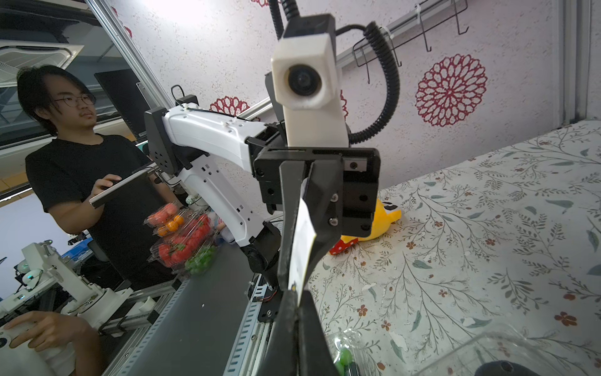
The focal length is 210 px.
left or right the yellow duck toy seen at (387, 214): right
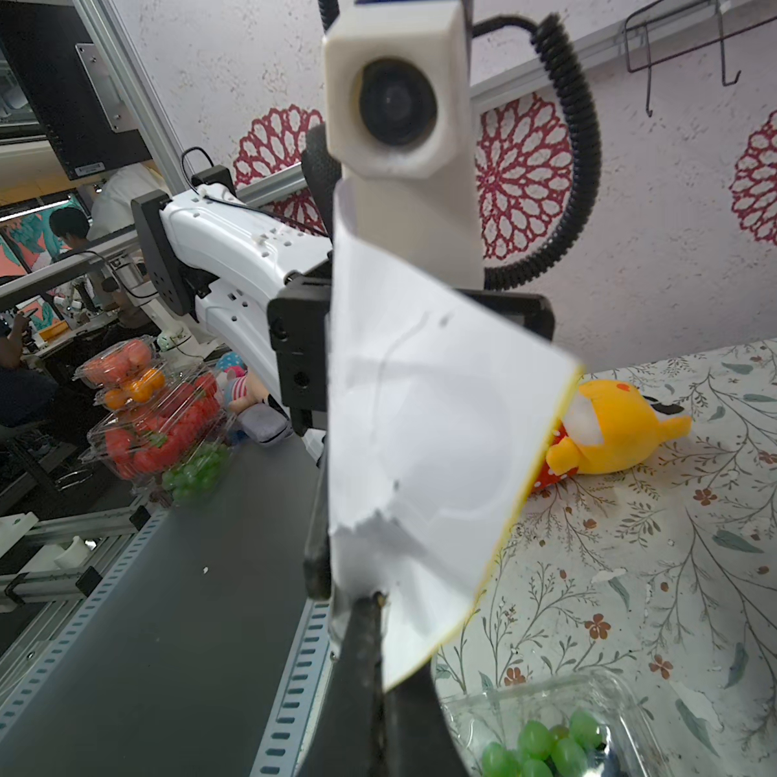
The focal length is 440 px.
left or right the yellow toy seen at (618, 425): right
